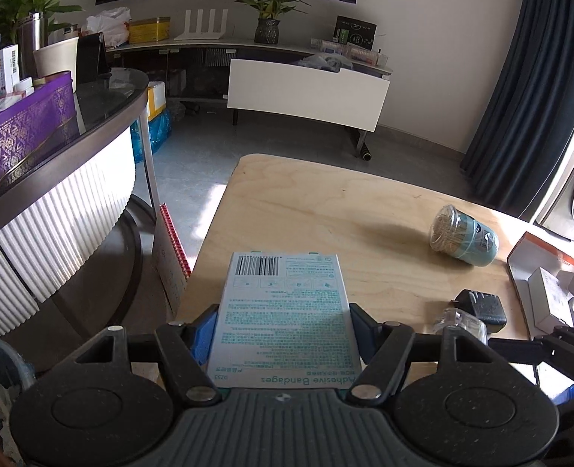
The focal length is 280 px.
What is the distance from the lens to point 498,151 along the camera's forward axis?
1044mm

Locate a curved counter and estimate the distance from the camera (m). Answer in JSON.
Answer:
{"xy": [62, 170], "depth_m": 0.217}

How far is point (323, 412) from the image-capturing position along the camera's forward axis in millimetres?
53

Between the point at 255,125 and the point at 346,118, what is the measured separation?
0.49 metres

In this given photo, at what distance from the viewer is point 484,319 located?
0.18m

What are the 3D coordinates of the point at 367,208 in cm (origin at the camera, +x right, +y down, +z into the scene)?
(9.2, -2.9, 31.4)

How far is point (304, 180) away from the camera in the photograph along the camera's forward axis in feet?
1.10

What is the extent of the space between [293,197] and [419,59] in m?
1.40

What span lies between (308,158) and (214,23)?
0.85 m

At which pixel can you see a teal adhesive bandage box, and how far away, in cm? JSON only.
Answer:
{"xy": [284, 316], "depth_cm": 12.3}

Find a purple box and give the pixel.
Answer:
(28, 129)

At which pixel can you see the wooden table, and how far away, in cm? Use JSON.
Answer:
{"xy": [324, 200], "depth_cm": 31.1}

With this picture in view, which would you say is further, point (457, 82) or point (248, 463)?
point (457, 82)

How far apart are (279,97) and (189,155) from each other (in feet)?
1.38

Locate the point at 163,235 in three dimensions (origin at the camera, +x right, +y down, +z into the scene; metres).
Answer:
(-0.260, 0.003, 0.554)

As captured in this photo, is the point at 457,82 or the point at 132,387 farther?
the point at 457,82

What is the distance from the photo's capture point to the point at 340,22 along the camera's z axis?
1042 mm

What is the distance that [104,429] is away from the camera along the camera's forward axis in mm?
40

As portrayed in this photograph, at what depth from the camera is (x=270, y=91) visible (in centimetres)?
96.0

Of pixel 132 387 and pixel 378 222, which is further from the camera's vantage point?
pixel 378 222

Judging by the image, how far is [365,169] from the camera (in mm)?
1178
